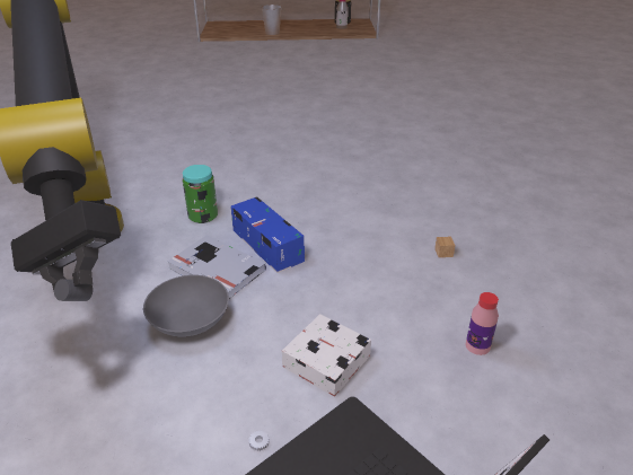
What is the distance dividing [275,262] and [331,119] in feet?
2.61

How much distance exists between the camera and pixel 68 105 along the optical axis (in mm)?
789

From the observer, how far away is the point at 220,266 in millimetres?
1166

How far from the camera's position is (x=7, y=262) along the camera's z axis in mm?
1208

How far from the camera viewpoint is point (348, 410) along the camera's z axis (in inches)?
34.85

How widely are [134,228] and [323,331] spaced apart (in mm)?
577

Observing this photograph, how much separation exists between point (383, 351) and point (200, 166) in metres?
0.61

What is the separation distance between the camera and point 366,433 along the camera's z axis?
85.1cm

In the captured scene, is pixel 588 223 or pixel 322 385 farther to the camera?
pixel 588 223

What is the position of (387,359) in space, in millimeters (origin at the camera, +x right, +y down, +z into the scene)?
(123, 212, 987)

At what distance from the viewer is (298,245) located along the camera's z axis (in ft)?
3.85

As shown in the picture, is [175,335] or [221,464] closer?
[221,464]

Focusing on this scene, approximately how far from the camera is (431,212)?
1368mm

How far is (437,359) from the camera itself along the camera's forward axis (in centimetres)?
98.7

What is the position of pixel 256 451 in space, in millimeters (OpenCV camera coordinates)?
(-89, 318, 838)

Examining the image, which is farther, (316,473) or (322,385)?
(322,385)

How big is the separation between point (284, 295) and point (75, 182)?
467 millimetres

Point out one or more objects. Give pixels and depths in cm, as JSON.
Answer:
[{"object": "book", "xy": [218, 264], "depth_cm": 117.2}, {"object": "cylinder", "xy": [71, 291], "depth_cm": 73.5}, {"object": "bottle", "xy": [483, 324], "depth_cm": 95.4}, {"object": "jar", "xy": [200, 193], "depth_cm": 127.7}]
